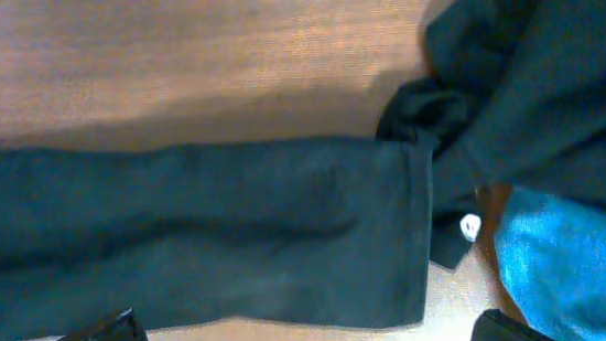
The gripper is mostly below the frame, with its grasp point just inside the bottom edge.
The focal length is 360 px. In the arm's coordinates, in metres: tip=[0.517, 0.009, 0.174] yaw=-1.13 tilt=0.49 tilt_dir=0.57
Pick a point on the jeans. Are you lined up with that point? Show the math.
Jeans: pixel (574, 275)
Where the gripper would land: (322, 260)
Error right in the picture ≈ 0.155 m
Error up in the picture ≈ -0.005 m
Picture right, in the arm's axes = (cos(yaw), sin(yaw)) = (cos(-1.13), sin(-1.13)) = (0.427, -0.904)
Picture up, in the arm's axes = (-sin(yaw), cos(yaw)) = (0.904, 0.427)
Move = error right * picture right + error up * picture up = 0.155 * (0.427, -0.904) + (-0.005) * (0.904, 0.427) = (0.062, -0.142) m
New position = tip + move = (0.517, 0.009) + (0.062, -0.142) = (0.579, -0.133) m
Length of the move = sqrt(0.062^2 + (-0.142)^2) = 0.155 m
Lined up (within 0.02 m)? 0.155 >= 0.02, so no
